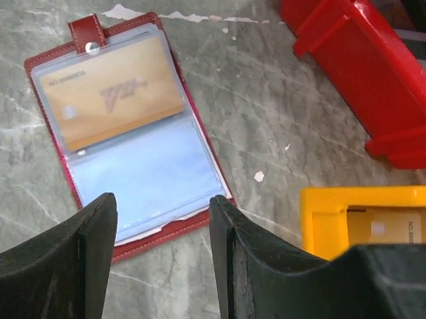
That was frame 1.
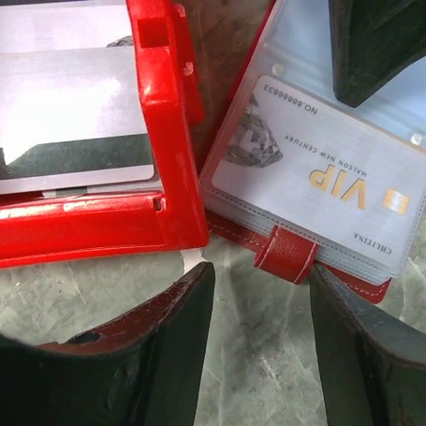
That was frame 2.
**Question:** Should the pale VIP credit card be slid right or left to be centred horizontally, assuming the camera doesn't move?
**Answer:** Left.

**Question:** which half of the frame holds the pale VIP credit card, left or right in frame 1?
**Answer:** Left.

